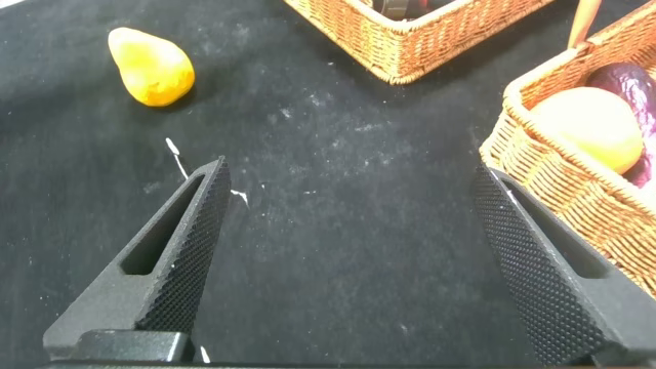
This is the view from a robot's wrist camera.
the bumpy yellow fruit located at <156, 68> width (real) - 6.6 cm.
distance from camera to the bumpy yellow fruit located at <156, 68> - 34.2 cm.
